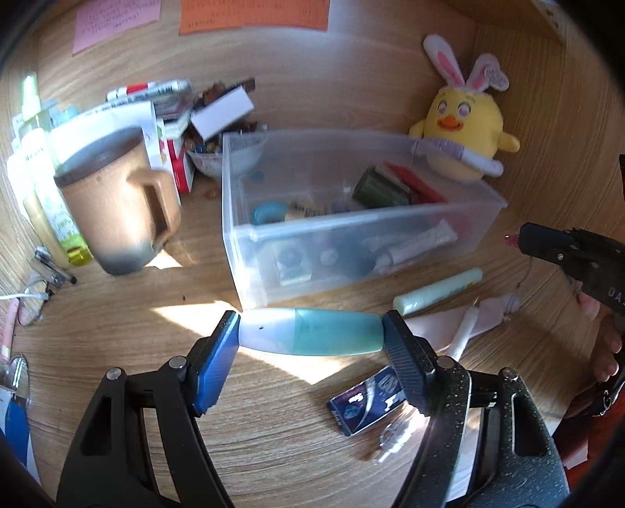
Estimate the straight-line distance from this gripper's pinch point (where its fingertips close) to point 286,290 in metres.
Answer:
0.04

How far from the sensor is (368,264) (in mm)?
177

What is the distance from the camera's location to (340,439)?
0.11 meters

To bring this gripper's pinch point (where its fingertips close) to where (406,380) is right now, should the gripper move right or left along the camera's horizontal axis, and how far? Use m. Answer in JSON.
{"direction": "right", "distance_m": 0.036}

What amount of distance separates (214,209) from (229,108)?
121mm

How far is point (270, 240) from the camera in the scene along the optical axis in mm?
122

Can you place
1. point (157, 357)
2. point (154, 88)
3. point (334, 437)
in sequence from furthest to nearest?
point (154, 88) > point (157, 357) > point (334, 437)

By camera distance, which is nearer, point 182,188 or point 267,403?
point 267,403

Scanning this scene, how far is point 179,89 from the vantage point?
0.570 feet

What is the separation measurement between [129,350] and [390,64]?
1.648ft

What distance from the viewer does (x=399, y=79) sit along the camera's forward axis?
0.32 metres

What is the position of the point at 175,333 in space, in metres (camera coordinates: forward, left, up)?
(0.149, 0.101, -0.058)

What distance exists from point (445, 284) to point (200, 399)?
7.64 inches

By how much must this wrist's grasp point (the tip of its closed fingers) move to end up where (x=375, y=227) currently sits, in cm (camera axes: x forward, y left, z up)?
(1.3, -3.8, 5.1)

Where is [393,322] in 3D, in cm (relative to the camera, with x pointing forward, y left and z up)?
(10.2, -3.6, -3.1)

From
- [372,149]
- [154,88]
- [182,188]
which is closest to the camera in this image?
[154,88]

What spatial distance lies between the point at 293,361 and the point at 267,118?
12.88 inches

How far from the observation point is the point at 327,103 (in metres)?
0.33

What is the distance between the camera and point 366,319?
0.11 meters

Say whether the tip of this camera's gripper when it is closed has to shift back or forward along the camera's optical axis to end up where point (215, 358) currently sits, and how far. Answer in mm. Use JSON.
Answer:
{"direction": "back", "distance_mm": 52}

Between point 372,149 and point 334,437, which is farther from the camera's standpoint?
point 372,149

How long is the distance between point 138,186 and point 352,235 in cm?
15.8

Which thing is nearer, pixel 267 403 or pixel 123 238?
pixel 267 403

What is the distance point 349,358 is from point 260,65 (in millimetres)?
364

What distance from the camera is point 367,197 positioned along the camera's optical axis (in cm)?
22.8

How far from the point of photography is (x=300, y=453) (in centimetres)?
10.3

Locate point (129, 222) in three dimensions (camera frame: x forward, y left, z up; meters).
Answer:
(0.148, 0.144, 0.025)
